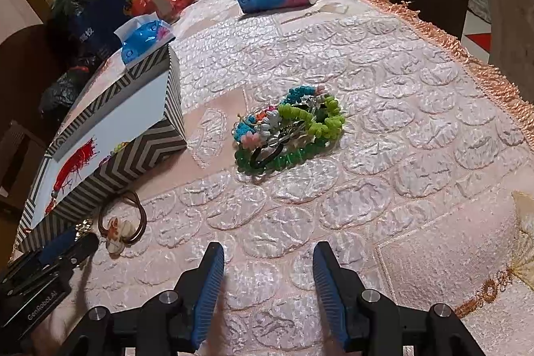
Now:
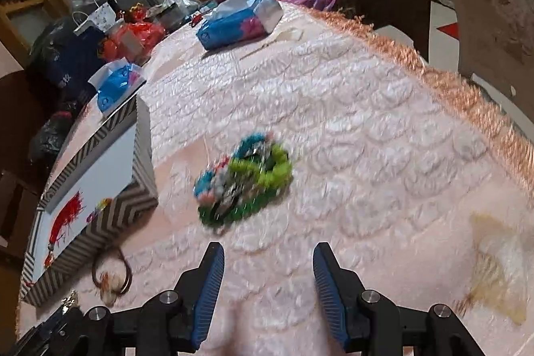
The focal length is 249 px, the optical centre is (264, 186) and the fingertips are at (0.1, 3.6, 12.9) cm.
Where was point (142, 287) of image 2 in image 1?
[157, 236]
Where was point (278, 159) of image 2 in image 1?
[332, 110]
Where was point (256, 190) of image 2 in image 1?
[304, 139]
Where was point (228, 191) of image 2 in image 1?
[273, 137]
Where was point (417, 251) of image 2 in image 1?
[467, 218]
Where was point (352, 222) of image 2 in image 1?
[406, 182]
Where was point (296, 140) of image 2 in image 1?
[346, 99]
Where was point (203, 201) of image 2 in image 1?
[246, 143]
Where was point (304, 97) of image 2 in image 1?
[353, 62]
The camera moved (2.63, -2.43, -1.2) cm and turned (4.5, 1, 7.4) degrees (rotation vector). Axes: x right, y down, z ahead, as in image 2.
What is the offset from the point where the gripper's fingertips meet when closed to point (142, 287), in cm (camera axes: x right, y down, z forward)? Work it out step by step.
Same point in image 1: (157, 236)
Lens distortion: too large to triangulate
Depth by eye ≈ 17.8 cm
Right of the camera ≈ -10.2 cm
Down from the camera ≈ 8.4 cm
From the fingertips = (right, down, depth) - fingertips = (-10.2, 8.4, 17.8) - (0.1, 3.6, 12.9) = (-10.3, 4.8, 4.9) cm
If I closed now, would that point be between the fingertips? no
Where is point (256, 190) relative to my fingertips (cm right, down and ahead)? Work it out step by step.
Same point in image 1: (304, 139)
Lens distortion: small
Without the rotation = (304, 139) rotated by (-4.5, -1, -7.4) degrees = (294, 155)
Parallax in x = 294 - 256 = 38 px
Pixels from centre = 294 - 264 = 30 px
Depth = (focal length * move right - pixels from centre * move ahead) / parallax = (249 * 2.63 - 30 * (-1.2)) / 38 = (654.87 - (-36)) / 38 = 690.87 / 38 = 18.2 cm
Right of the camera = (x - centre x) * depth / focal length = (256 - 264) * 18.2 / 249 = -0.6 cm
Down from the camera = (y - centre y) * depth / focal length = (190 - 186) * 18.2 / 249 = 0.3 cm
From the fingertips = (right, down, depth) - fingertips = (-0.6, 0.3, 18.2) - (0.1, 3.6, 12.9) = (-0.7, -3.3, 5.3) cm
If I closed now, would that point be between the fingertips? no
